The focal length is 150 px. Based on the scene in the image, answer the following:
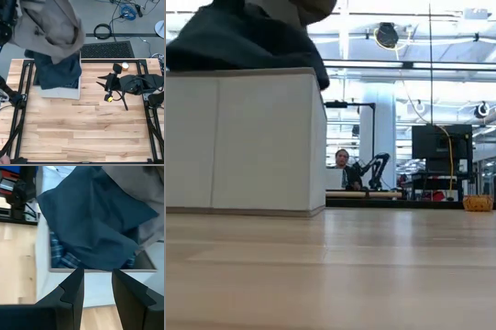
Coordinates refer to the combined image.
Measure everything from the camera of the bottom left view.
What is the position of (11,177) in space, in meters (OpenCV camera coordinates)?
(-0.876, -0.871, 1.833)

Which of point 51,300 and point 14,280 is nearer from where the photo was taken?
point 51,300

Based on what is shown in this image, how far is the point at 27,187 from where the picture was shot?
19.33 inches

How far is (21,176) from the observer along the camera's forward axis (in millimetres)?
478

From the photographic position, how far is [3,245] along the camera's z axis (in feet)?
1.721

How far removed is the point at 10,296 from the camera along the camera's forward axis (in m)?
0.414

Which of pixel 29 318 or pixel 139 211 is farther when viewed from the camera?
pixel 139 211

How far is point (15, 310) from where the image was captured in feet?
0.114

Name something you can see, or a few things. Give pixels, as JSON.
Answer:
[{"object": "blue-white plaid shirt", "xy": [61, 257]}]

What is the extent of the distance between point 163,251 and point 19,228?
2476 mm

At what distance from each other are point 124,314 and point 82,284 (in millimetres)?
28

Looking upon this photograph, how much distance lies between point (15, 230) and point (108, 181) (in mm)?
453

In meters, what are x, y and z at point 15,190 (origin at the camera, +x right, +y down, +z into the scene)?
(-0.221, -0.192, 0.490)

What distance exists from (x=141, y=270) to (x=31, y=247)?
39.8cm

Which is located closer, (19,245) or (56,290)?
(56,290)

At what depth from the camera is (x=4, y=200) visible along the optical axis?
2.293 ft

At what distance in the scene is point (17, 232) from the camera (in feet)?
1.937

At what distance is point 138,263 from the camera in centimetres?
42.3
